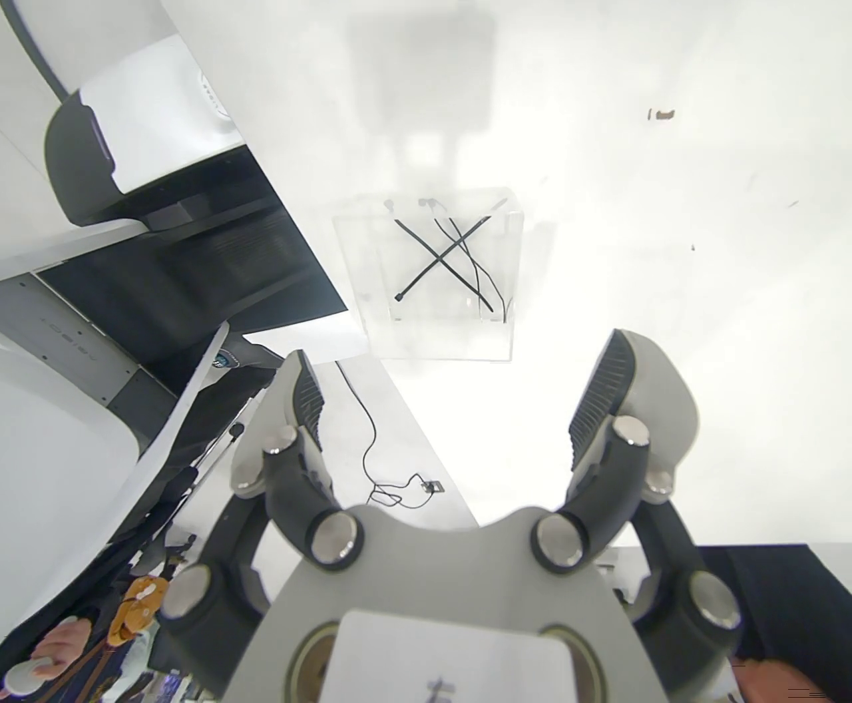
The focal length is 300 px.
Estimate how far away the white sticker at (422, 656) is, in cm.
4.3
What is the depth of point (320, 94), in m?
0.149
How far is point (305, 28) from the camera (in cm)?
13.6
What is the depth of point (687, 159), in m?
0.152
